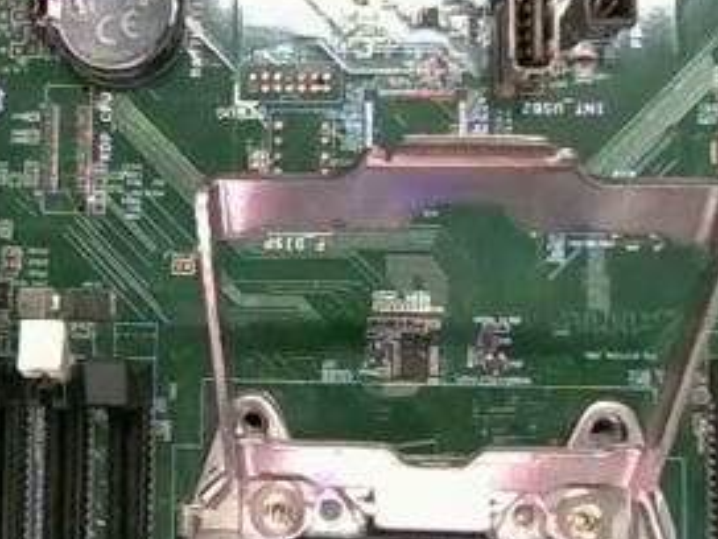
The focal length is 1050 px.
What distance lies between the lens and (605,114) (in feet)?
0.56

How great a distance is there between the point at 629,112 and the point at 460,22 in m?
0.03

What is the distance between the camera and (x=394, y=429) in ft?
0.55

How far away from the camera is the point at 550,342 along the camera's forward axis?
170 millimetres

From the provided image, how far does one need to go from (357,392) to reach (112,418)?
0.04 metres

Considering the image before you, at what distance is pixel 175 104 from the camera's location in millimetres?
163

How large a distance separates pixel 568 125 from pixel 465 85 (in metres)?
0.02

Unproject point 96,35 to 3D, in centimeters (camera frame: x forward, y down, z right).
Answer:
(15.6, -3.6, -4.0)

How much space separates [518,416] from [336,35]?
0.07 metres

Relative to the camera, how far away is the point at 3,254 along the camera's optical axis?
16.1cm

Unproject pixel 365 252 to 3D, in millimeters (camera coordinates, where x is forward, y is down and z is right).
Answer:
(167, -3, 1)

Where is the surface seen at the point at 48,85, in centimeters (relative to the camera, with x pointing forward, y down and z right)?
(16.1, -2.9, -4.9)

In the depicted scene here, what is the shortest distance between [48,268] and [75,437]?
27 millimetres

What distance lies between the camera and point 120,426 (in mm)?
162

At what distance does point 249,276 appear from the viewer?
16.6 centimetres

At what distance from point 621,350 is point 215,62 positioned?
0.08m

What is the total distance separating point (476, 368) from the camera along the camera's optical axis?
0.17 metres

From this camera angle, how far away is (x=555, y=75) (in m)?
0.17
